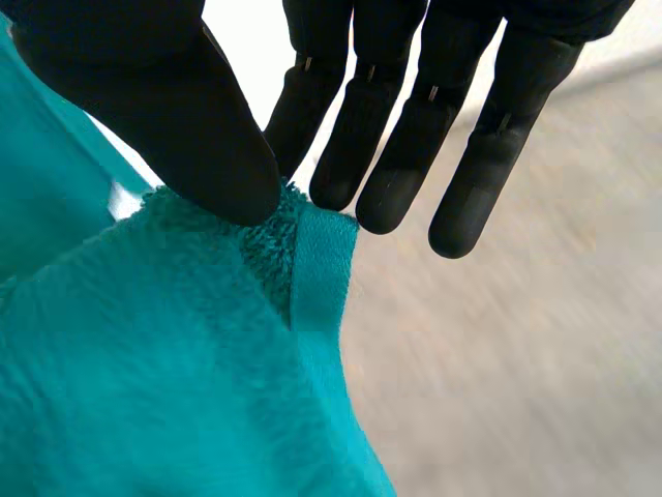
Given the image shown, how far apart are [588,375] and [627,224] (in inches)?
9.35

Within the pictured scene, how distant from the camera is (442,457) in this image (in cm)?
52.7

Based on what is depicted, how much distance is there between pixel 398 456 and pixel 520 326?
24.6 cm

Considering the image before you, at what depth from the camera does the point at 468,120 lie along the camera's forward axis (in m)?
0.81

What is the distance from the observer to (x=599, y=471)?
0.46m

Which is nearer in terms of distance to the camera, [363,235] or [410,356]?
[410,356]

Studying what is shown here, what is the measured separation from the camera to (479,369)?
56.4 centimetres

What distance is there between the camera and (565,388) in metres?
0.52

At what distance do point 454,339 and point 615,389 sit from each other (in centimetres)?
20.1

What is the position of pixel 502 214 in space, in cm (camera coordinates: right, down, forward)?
(28.9, -5.0, 67.3)

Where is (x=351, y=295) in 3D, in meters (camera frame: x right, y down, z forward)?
(0.040, 0.086, 0.695)

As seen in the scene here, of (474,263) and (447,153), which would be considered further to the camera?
(447,153)

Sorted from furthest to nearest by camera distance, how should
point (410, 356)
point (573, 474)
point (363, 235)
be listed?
1. point (363, 235)
2. point (410, 356)
3. point (573, 474)

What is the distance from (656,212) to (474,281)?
0.27 m

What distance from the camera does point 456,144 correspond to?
784 mm

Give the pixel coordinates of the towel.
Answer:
[156, 362]

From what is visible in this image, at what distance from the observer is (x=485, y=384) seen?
21.72 inches

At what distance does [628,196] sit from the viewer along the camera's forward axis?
0.61 m
